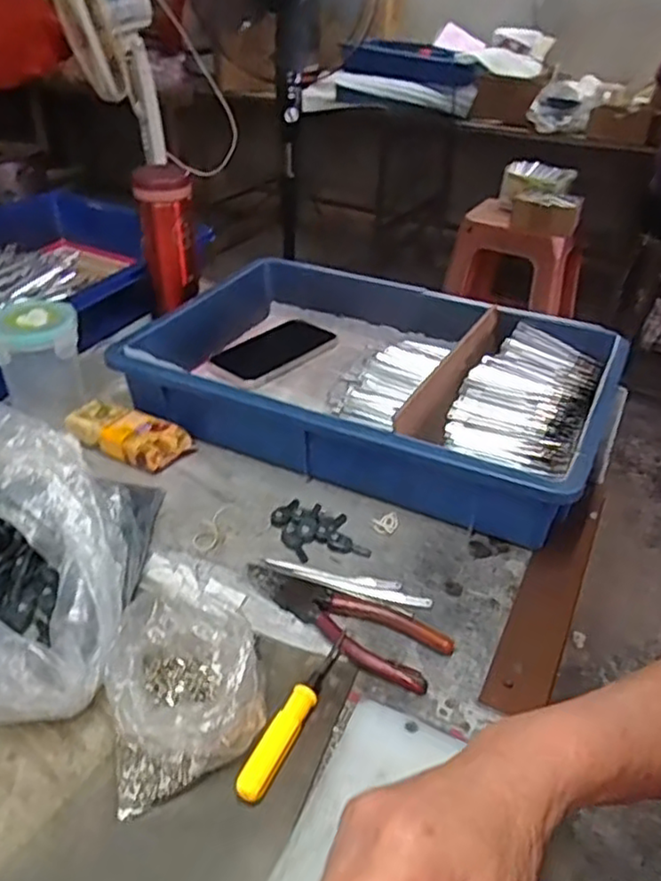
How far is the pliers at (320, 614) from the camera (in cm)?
46.9
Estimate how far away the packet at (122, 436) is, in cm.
62.1
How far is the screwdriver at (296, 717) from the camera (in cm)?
40.7
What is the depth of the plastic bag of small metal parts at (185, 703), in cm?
40.0
